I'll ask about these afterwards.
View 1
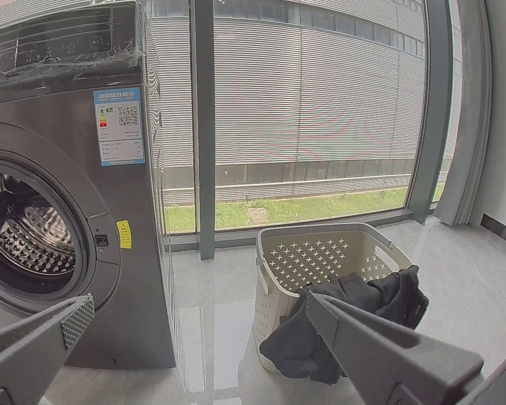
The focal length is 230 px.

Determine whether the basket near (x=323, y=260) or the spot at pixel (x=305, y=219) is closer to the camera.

basket near (x=323, y=260)

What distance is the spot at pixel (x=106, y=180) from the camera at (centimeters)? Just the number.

29.4

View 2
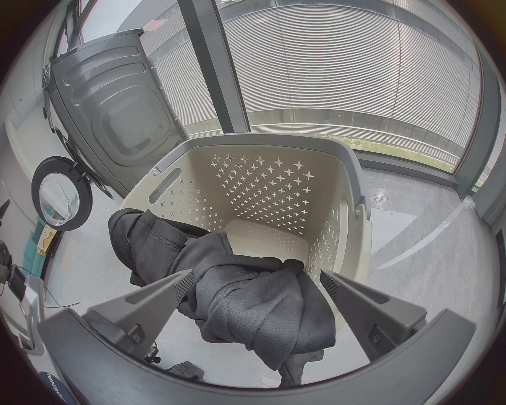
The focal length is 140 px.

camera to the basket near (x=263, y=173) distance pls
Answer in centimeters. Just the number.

30.1

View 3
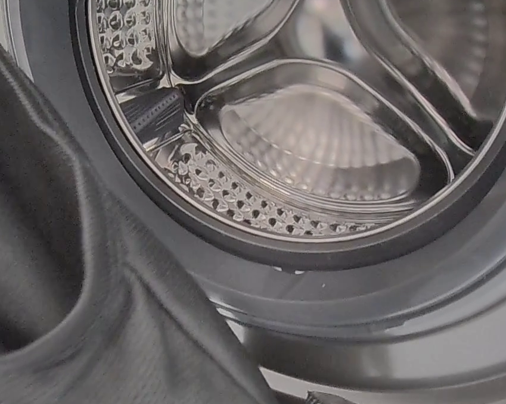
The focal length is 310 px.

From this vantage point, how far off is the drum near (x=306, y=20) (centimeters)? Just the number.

35.4

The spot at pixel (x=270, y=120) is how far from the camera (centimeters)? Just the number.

46.2

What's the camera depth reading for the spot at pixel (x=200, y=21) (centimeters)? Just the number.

42.7

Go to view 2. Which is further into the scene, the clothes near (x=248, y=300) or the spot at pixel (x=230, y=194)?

spot at pixel (x=230, y=194)

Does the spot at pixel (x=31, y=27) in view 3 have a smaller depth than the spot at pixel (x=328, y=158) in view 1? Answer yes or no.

Yes.

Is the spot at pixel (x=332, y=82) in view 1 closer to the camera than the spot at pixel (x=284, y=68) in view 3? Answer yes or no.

No.

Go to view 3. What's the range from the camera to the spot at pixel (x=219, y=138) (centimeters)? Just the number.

49.5

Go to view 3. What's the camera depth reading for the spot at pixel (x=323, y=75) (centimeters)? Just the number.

39.1

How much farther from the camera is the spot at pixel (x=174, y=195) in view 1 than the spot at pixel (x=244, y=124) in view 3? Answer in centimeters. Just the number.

51.9

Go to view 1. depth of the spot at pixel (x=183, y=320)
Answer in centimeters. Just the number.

72.7

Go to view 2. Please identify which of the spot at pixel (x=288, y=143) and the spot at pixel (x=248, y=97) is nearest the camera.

spot at pixel (x=288, y=143)

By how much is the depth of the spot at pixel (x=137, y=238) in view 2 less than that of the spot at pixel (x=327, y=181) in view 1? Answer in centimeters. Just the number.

113.1

